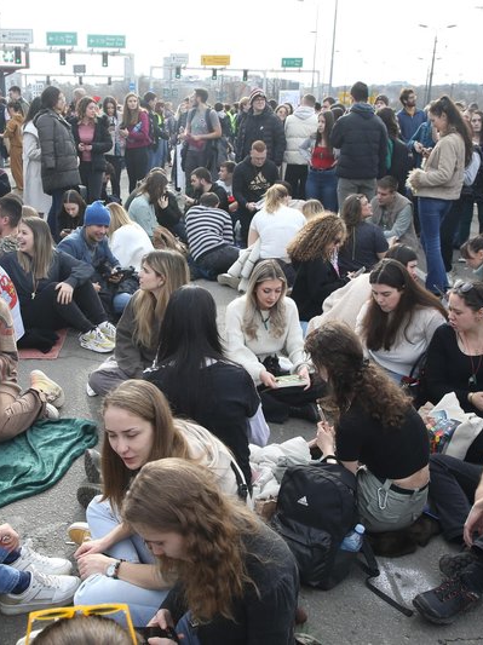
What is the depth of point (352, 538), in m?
3.293
